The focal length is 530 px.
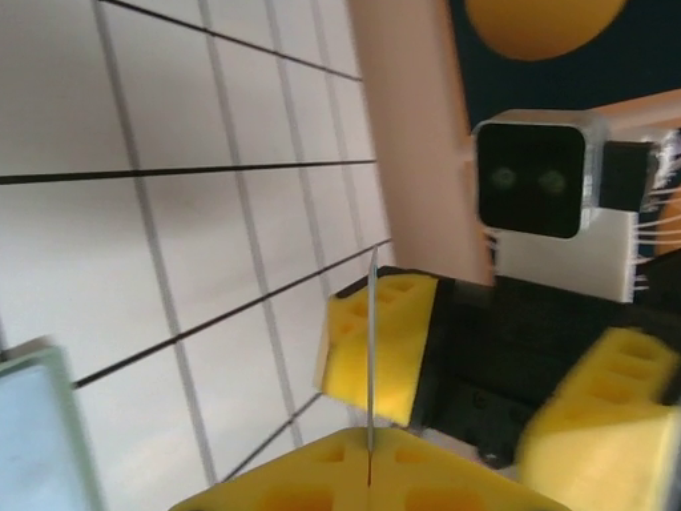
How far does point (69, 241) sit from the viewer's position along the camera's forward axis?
26.3 centimetres

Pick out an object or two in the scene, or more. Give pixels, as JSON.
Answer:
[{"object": "card", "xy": [371, 340]}]

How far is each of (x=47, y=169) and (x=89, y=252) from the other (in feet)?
0.145

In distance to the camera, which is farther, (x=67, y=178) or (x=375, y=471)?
(x=67, y=178)

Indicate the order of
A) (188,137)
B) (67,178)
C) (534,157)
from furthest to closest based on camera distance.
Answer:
(188,137) > (67,178) > (534,157)

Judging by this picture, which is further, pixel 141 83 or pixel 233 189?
pixel 233 189

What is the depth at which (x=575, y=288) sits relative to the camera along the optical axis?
18.7 cm

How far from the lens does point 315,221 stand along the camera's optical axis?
49.8 centimetres

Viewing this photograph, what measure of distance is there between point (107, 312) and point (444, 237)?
0.489 metres

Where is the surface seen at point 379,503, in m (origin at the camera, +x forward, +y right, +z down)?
(0.066, 0.005, 0.032)

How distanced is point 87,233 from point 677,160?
0.593 meters

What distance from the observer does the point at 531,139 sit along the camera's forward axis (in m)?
0.178

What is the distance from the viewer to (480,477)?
7.2 centimetres

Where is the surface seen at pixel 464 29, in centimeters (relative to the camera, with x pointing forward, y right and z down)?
(64.5, 15.4, -27.8)

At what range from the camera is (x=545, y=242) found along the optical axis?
190 millimetres

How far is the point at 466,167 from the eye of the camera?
66.5 centimetres

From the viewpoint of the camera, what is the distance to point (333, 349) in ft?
0.502

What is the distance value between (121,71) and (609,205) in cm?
27.0
